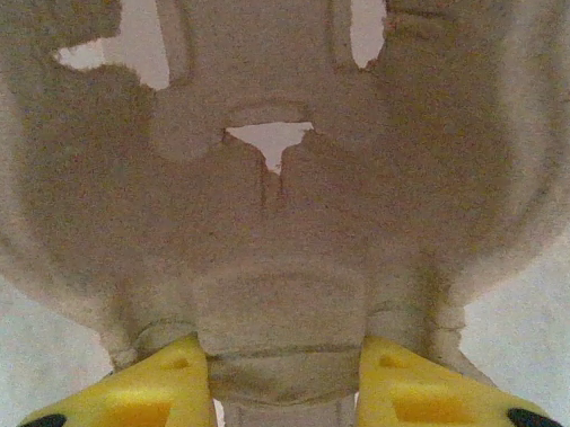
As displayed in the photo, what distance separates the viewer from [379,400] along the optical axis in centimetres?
6.8

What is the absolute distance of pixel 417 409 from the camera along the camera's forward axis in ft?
0.239

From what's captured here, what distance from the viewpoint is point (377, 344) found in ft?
0.291

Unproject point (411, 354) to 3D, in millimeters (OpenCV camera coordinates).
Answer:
(23, 26, 83)

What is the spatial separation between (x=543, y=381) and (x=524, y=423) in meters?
0.204

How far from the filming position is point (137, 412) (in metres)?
0.073

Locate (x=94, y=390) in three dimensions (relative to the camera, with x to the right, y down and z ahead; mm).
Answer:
(-31, 28, 71)

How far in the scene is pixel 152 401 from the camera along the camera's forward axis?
72 millimetres

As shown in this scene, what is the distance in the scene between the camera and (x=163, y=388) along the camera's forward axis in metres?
0.072

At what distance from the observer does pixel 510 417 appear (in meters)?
0.063

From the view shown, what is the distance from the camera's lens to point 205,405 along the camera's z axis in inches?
2.69

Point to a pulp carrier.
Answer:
(278,178)
